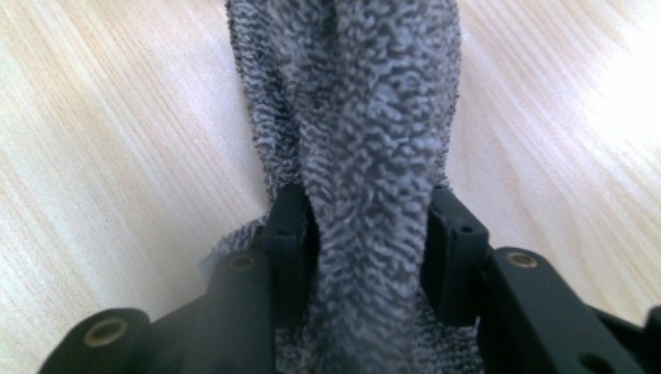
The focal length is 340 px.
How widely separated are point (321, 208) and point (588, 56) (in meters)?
0.154

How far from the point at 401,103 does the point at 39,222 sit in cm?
12.1

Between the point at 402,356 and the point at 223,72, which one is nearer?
the point at 402,356

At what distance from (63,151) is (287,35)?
91mm

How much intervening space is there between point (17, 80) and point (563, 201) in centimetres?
21.0

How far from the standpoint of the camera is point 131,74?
0.405 feet

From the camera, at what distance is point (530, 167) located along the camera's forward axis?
0.453 ft

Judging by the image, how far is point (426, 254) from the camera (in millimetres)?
85

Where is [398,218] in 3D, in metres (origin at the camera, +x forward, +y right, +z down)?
(0.069, 0.014, 0.007)

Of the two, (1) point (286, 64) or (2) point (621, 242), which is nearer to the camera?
(1) point (286, 64)

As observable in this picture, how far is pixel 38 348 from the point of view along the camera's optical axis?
103 mm

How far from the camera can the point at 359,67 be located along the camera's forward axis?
0.222 ft

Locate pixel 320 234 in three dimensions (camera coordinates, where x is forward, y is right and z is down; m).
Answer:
(0.082, -0.002, 0.012)

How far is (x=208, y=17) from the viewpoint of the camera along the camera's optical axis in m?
0.132

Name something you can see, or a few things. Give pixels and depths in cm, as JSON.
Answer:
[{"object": "grey cloth", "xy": [367, 156], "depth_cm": 6.9}]

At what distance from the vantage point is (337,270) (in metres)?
0.075

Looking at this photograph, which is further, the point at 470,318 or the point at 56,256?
the point at 56,256

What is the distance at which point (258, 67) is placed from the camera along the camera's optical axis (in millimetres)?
97
